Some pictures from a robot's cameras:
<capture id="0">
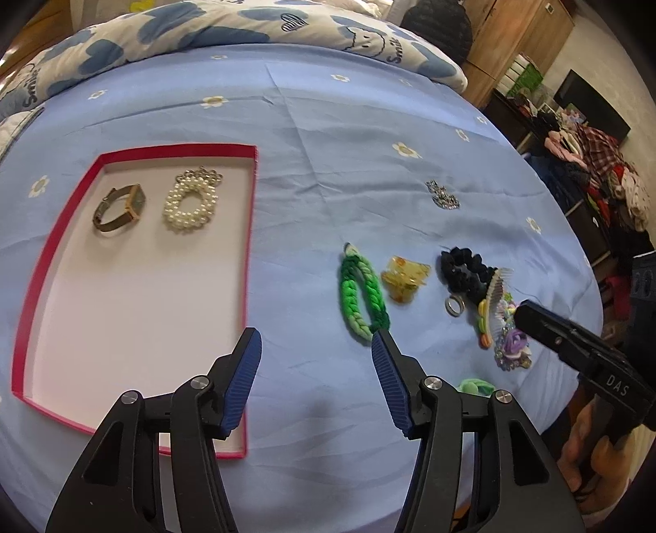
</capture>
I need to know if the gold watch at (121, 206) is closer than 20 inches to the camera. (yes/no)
yes
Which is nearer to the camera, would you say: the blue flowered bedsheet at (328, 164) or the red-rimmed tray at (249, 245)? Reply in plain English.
Looks like the red-rimmed tray.
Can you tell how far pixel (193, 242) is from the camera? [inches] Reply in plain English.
About 8.0 inches from the camera.
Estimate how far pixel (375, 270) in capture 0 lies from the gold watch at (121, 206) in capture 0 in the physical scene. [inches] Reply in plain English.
Close to 10.7 inches.
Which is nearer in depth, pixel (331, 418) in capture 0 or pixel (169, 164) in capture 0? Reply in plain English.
Pixel (331, 418) in capture 0, I think.
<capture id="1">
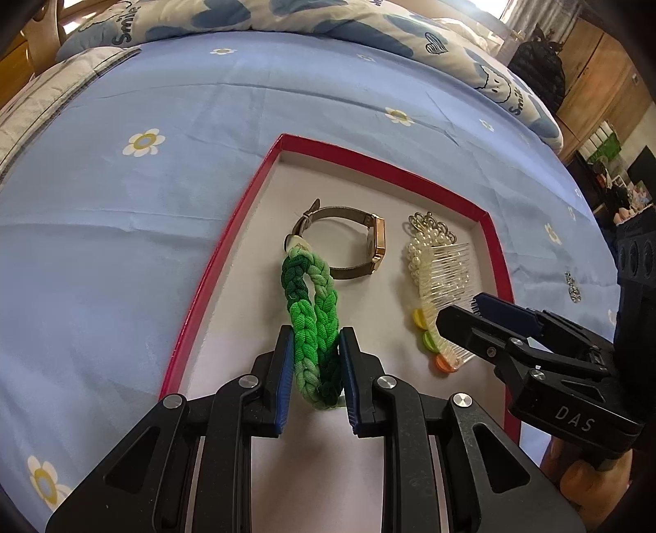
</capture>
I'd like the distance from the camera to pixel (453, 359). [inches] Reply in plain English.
Looks like 5.5 inches.
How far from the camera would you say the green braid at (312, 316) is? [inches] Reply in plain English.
About 4.7 inches from the camera.
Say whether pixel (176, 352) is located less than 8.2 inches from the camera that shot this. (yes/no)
yes
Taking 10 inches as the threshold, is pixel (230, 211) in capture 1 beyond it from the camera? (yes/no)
no
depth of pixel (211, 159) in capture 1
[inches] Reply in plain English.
The depth is 7.4 inches.
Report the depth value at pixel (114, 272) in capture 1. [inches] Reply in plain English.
The depth is 5.0 inches.
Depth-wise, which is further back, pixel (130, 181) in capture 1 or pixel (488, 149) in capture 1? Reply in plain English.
Pixel (488, 149) in capture 1, it's more distant.
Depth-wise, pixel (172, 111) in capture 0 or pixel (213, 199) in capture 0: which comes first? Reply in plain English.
The closer one is pixel (213, 199) in capture 0.
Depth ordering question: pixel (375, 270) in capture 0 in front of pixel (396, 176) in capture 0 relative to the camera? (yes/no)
yes
